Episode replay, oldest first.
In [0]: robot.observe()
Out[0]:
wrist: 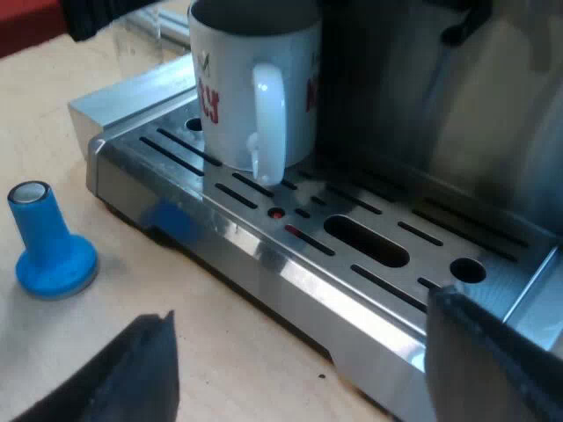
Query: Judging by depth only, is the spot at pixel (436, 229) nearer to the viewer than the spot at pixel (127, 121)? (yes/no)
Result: Yes
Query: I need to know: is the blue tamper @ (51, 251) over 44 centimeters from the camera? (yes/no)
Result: No
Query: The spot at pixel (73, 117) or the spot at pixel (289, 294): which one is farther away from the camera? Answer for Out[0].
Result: The spot at pixel (73, 117)
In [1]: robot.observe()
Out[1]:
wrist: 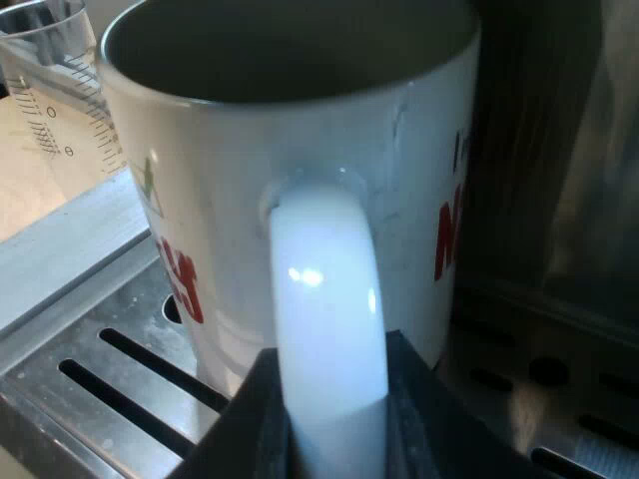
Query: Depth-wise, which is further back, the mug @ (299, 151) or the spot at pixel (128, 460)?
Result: The spot at pixel (128, 460)
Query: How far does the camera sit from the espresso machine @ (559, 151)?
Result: 15.6 centimeters
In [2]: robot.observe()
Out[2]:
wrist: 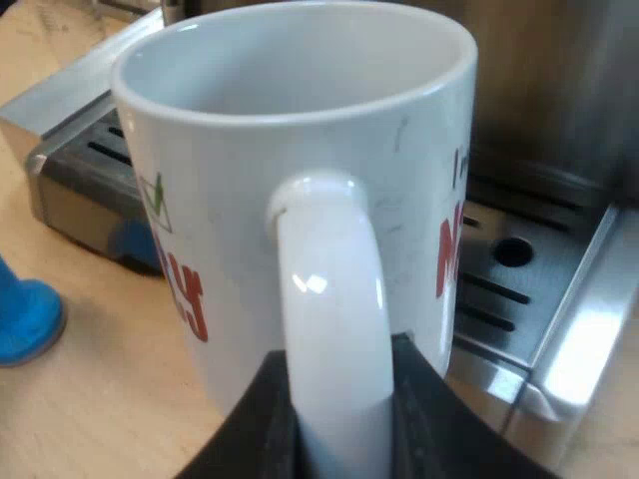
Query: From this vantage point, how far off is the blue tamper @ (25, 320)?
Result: 31.9 centimeters
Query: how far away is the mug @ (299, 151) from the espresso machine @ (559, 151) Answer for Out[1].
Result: 8.0 centimeters
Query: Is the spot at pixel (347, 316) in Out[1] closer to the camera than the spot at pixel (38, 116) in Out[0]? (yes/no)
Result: Yes
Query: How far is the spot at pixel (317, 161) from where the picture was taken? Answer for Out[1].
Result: 11.0 centimeters
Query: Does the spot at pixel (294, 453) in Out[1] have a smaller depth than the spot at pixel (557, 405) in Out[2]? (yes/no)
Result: Yes
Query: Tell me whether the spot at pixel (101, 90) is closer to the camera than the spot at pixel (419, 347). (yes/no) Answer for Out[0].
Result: No
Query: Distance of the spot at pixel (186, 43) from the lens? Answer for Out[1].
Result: 15.7 centimeters
